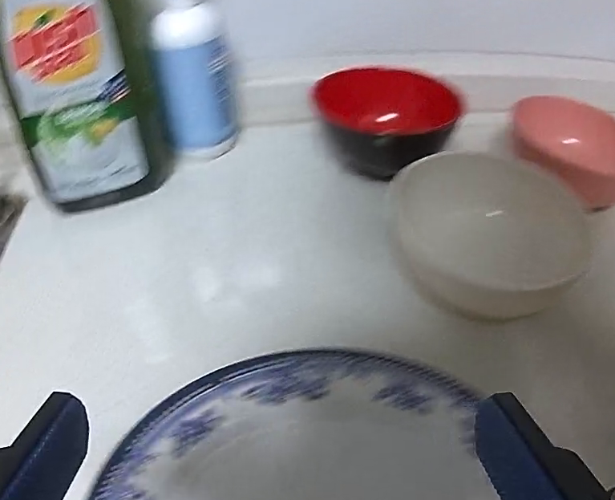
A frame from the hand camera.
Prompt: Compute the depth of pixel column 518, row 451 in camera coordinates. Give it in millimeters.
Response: 86 millimeters

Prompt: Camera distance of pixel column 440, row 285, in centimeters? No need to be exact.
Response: 25 centimeters

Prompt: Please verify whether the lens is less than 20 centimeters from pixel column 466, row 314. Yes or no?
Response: no

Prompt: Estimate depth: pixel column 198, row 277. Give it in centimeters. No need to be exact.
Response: 31 centimeters

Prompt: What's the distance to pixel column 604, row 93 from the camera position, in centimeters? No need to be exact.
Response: 47 centimeters

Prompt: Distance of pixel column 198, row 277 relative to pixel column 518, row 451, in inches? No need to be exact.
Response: 10 inches

